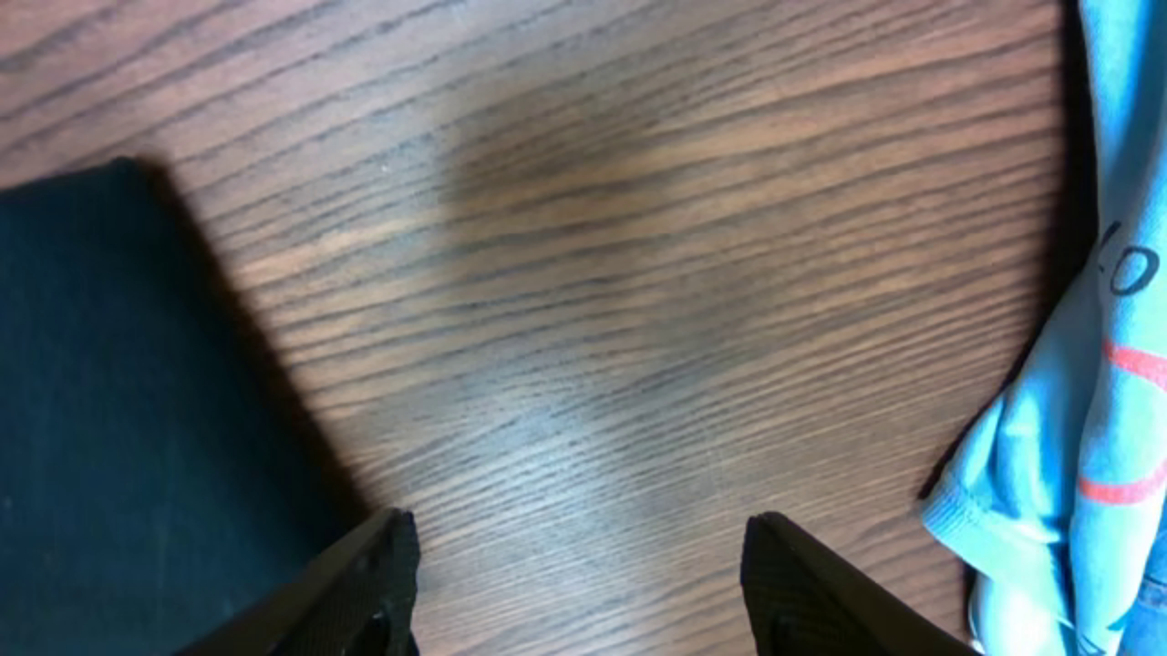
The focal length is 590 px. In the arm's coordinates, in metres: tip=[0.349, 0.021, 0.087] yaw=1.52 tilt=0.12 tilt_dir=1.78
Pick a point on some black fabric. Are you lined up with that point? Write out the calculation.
Black fabric: pixel (172, 512)
Where the gripper would land: (543, 321)
Error right in the picture ≈ -0.103 m
Error up in the picture ≈ -0.040 m
Picture right, in the arm's axes = (cos(yaw), sin(yaw)) = (cos(1.52), sin(1.52)) = (0.051, 0.999)
Picture up, in the arm's axes = (-sin(yaw), cos(yaw)) = (-0.999, 0.051)
Move = error right × picture right + error up × picture up = -0.103 × (0.051, 0.999) + (-0.040) × (-0.999, 0.051) = (0.035, -0.105) m
New position = tip + move = (0.349, 0.021) + (0.035, -0.105) = (0.384, -0.084) m
Length of the move = √(0.035² + (-0.105)²) = 0.111 m
Lined up (within 0.02 m)? 0.111 ≥ 0.02, so no
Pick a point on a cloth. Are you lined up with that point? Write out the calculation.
Cloth: pixel (1043, 507)
Where the gripper would land: (543, 321)
Error right in the picture ≈ 0.170 m
Error up in the picture ≈ -0.065 m
Picture right, in the arm's axes = (cos(yaw), sin(yaw)) = (cos(1.52), sin(1.52)) = (0.051, 0.999)
Picture up, in the arm's axes = (-sin(yaw), cos(yaw)) = (-0.999, 0.051)
Move = error right × picture right + error up × picture up = 0.170 × (0.051, 0.999) + (-0.065) × (-0.999, 0.051) = (0.074, 0.167) m
New position = tip + move = (0.349, 0.021) + (0.074, 0.167) = (0.423, 0.188) m
Length of the move = √(0.074² + 0.167²) = 0.183 m
Lined up (within 0.02 m)? 0.183 ≥ 0.02, so no
